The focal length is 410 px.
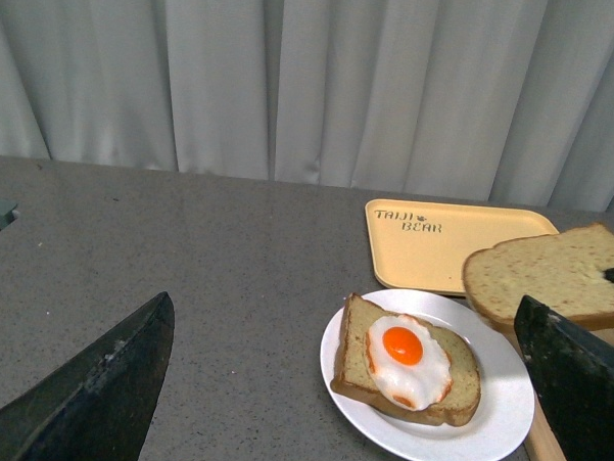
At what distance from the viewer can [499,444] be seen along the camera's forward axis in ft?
1.101

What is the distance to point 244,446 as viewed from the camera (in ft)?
1.125

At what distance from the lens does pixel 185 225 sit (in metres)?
0.623

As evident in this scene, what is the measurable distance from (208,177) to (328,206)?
0.783 feet

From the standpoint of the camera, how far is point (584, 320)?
0.303 m

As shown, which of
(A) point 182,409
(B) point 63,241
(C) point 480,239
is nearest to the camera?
(A) point 182,409

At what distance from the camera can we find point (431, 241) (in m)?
0.627

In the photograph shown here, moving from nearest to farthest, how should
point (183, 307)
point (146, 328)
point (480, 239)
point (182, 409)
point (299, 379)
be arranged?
point (146, 328) < point (182, 409) < point (299, 379) < point (183, 307) < point (480, 239)

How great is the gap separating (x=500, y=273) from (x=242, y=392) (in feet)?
0.853

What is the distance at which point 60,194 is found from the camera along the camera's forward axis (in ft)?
2.223

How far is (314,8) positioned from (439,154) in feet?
1.034

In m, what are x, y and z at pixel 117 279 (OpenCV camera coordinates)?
(-0.239, 0.062, 0.511)

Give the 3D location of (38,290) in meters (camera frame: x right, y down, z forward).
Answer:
(-0.324, 0.073, 0.485)

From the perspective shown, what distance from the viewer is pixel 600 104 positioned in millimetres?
665

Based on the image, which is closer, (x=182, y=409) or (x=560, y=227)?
(x=182, y=409)

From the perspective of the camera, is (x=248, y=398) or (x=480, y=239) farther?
(x=480, y=239)

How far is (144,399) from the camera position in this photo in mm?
83

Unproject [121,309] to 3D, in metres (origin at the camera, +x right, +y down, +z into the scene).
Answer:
(-0.215, 0.091, 0.468)

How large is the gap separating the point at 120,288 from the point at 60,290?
0.069 metres

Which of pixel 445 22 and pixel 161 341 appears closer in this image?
pixel 161 341

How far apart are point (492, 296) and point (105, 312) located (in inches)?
16.01

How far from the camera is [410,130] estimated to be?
68.2 cm

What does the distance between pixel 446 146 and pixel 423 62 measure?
152mm
